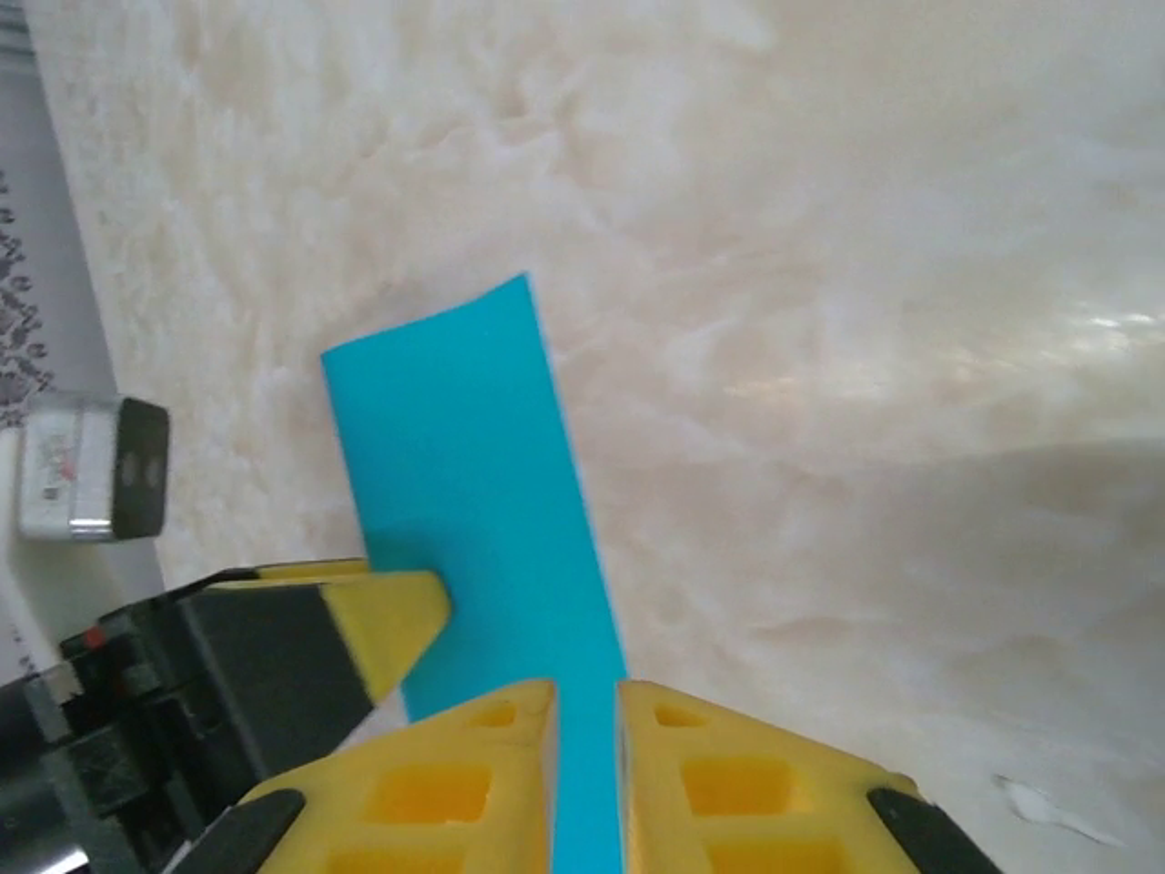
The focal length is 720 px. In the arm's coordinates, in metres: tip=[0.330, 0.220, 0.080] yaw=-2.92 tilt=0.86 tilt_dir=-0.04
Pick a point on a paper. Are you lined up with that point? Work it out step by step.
Paper: at (465, 456)
Where the gripper would land if lowered vertically: (850, 566)
Error right in the picture ≈ -0.119 m
Error up in the picture ≈ 0.000 m
Picture right, in the arm's axes = (cos(yaw), sin(yaw)) = (cos(-2.92), sin(-2.92)) = (-0.976, -0.220)
Picture up, in the arm's axes = (-sin(yaw), cos(yaw)) = (0.220, -0.976)
Move = error right × picture right + error up × picture up = -0.119 × (-0.976, -0.220) + 0.000 × (0.220, -0.976) = (0.116, 0.026) m
Goal = tip + move = (0.330, 0.220) + (0.116, 0.026) = (0.446, 0.246) m
Distance to move = √(0.116² + 0.026²) = 0.119 m
Lined up (within 0.02 m)? 0.119 ≥ 0.02, so no
